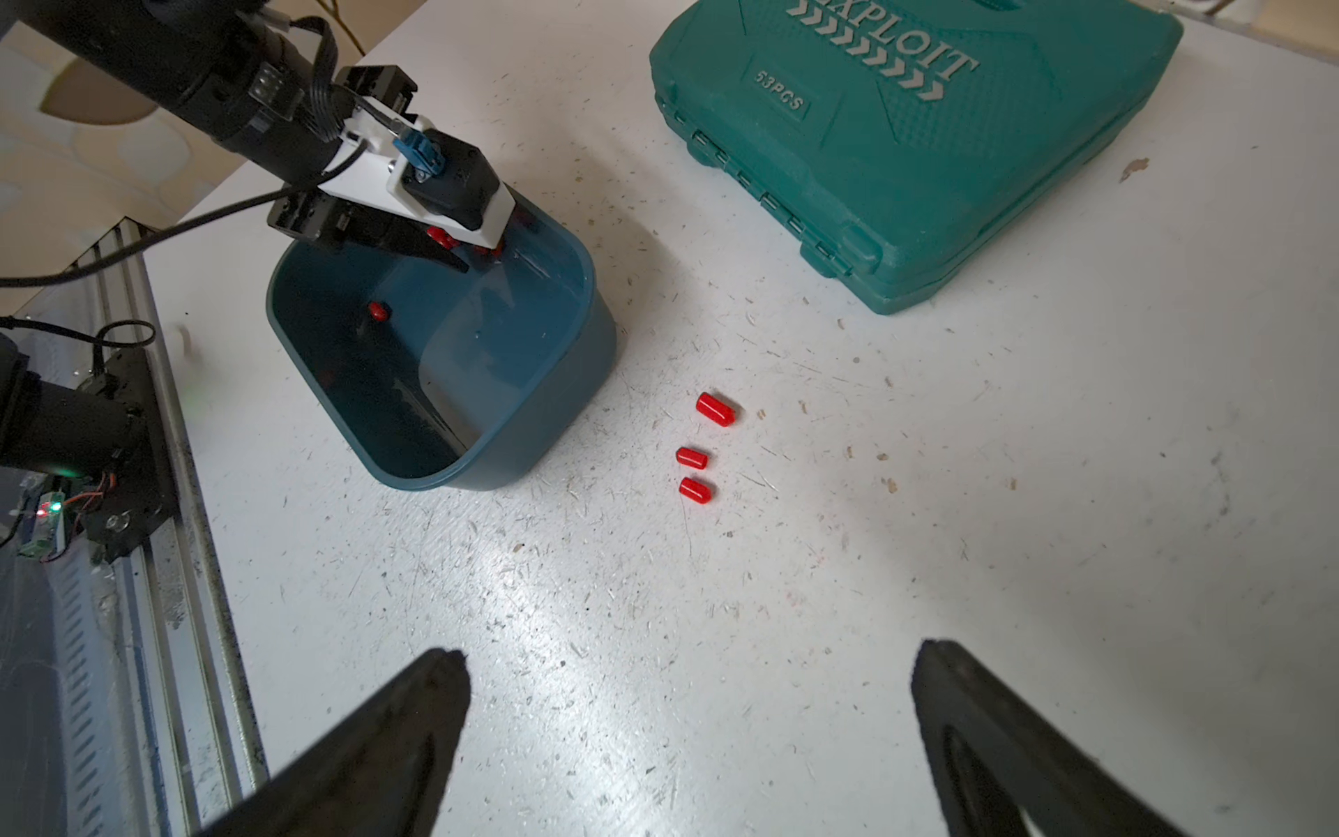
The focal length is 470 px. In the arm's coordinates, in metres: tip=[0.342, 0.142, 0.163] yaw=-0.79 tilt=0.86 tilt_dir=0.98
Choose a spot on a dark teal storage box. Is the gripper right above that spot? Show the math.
Dark teal storage box: at (453, 390)
Where the gripper would land: (751, 635)
Offset right in the image ≈ -0.205 m
Offset up in the image ≈ 0.144 m
Image right, in the arm's axes = (cos(yaw), sin(yaw)) = (cos(-0.79), sin(-0.79)) = (0.704, -0.710)
Image up, in the arm's axes = (-sin(yaw), cos(yaw)) = (0.710, 0.704)
Move = offset right · image right + offset up · image up = -0.205 · (0.704, -0.710) + 0.144 · (0.710, 0.704) = (-0.042, 0.247) m
Goal = tip + move = (0.342, 0.142) + (-0.042, 0.247) = (0.300, 0.389) m
Distance to move = √((-0.042)² + 0.247²) = 0.251 m
Lined up (within 0.02 m)? 0.251 ≥ 0.02, so no
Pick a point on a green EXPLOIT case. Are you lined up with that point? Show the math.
Green EXPLOIT case: at (899, 120)
Where the gripper would land: (751, 635)
Offset right in the image ≈ 0.095 m
Offset up in the image ≈ 0.238 m
Image right, in the arm's axes = (cos(yaw), sin(yaw)) = (cos(-0.79), sin(-0.79)) = (0.704, -0.710)
Image up, in the arm's axes = (-sin(yaw), cos(yaw)) = (0.710, 0.704)
Move = offset right · image right + offset up · image up = 0.095 · (0.704, -0.710) + 0.238 · (0.710, 0.704) = (0.236, 0.100) m
Goal = tip + move = (0.342, 0.142) + (0.236, 0.100) = (0.578, 0.242) m
Distance to move = √(0.236² + 0.100²) = 0.256 m
Lined up (within 0.02 m)? 0.256 ≥ 0.02, so no
